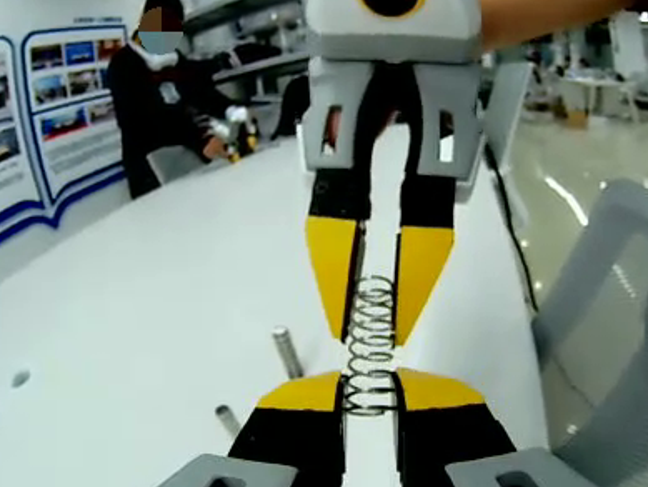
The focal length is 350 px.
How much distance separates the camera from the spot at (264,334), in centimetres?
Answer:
38.6 centimetres
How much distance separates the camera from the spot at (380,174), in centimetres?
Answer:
86.9 centimetres
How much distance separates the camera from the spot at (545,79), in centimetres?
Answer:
448.4 centimetres
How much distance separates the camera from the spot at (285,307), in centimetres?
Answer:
42.9 centimetres
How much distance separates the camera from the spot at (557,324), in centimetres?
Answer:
27.2 centimetres
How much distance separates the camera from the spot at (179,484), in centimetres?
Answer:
5.3 centimetres
